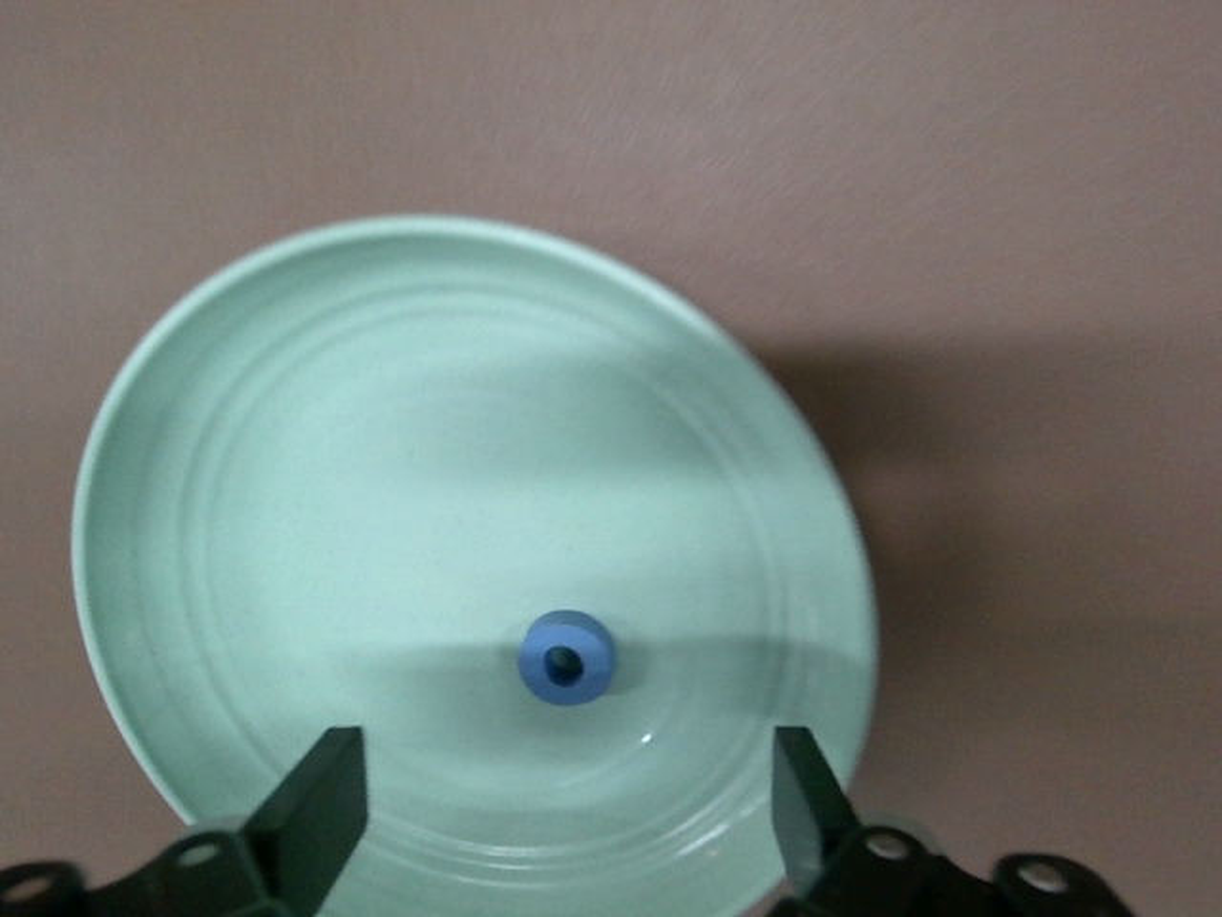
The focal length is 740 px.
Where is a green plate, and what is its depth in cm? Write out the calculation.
Position in the image: (228, 497)
Endpoints: (73, 567), (867, 567)
Size in the image = 867 - 73 = 794 px
Real size ≈ 19.1 cm
Distance = focal length * real size / size in the image = 740 * 19.1 / 794 = 17.8 cm
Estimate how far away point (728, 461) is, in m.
0.171
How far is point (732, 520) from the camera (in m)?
0.177
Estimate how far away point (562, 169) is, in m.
0.168
